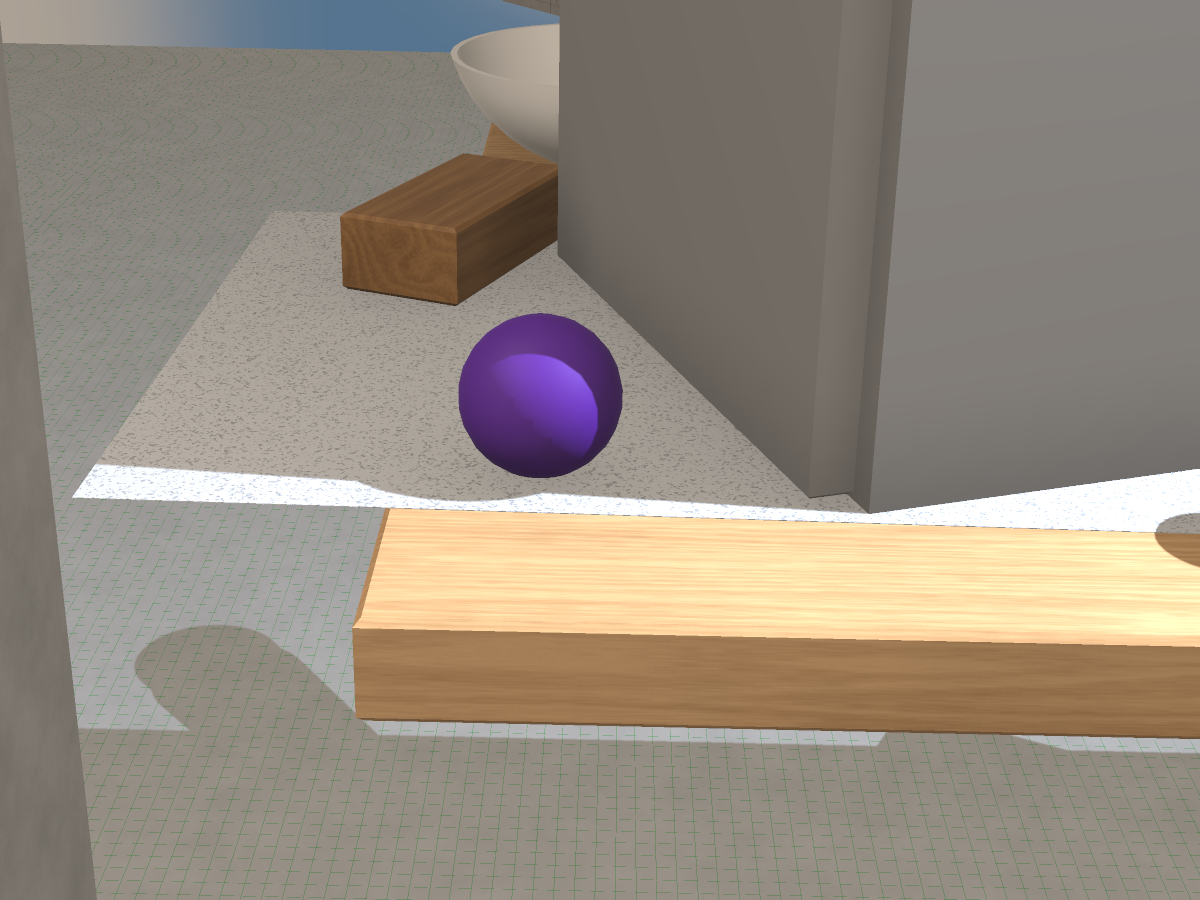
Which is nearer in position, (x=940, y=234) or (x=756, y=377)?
(x=940, y=234)

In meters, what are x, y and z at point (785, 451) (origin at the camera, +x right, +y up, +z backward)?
(0.053, 0.000, -0.530)

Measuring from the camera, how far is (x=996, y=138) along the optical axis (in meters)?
0.48

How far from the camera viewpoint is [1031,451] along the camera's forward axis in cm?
52.7

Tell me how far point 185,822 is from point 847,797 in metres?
0.64

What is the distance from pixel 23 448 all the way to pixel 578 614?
65.1 cm

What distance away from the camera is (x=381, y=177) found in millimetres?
3898

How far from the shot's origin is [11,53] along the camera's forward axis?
4.97m

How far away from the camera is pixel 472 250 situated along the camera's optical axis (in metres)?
0.67

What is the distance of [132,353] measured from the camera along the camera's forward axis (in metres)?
2.92

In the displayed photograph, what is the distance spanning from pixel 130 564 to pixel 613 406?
184.0 cm

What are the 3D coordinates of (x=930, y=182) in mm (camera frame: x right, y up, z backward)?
(86, 70, -482)

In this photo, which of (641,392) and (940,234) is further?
(641,392)

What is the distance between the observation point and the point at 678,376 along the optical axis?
0.61 metres

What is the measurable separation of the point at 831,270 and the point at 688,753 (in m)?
1.45

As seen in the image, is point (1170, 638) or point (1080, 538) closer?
point (1170, 638)

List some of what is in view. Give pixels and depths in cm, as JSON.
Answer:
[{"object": "block", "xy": [450, 229], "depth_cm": 65.9}]

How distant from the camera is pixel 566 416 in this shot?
1.667 ft
